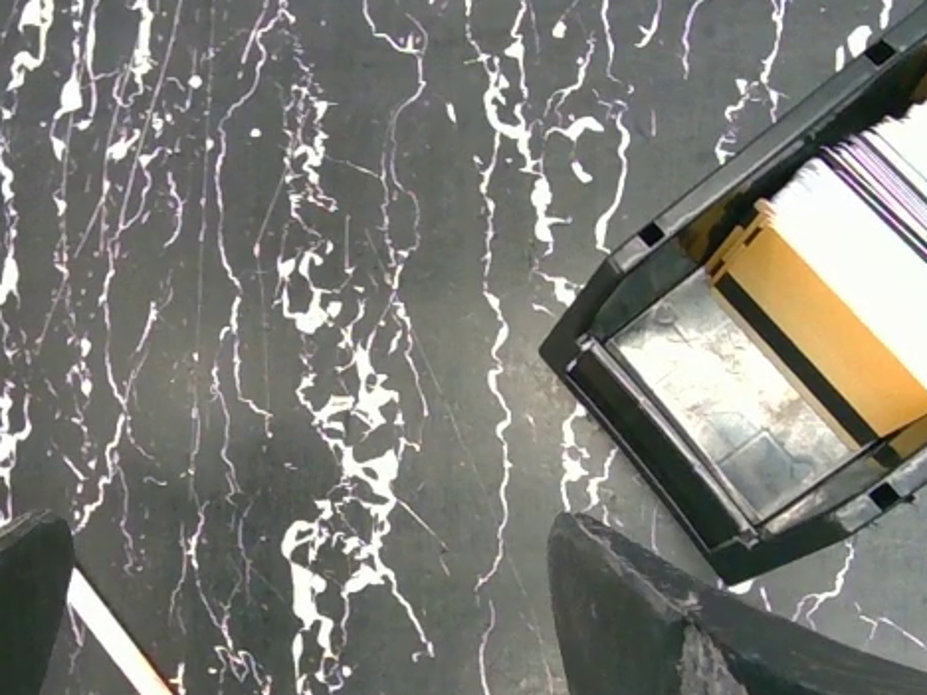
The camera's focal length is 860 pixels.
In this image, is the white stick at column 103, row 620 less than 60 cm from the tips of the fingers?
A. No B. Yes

B.

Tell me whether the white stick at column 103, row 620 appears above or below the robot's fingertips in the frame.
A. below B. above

A.

